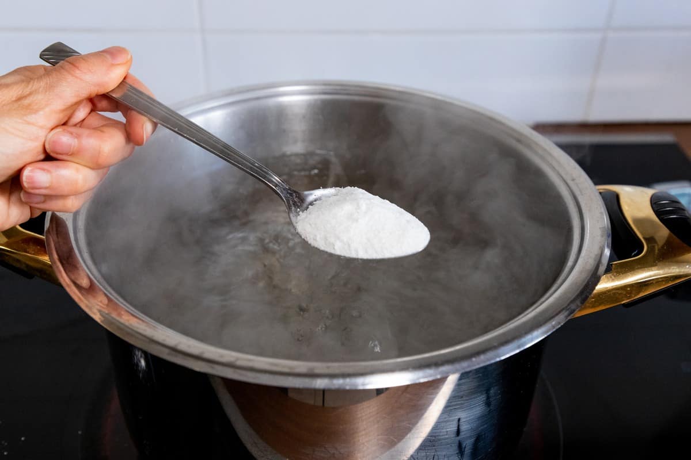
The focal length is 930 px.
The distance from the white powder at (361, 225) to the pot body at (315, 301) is 51 millimeters.
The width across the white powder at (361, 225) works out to 33 millimeters.
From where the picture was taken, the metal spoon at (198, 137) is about 453 millimeters away.
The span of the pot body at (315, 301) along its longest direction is 295 millimeters.
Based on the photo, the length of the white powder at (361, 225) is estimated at 66 millimeters.
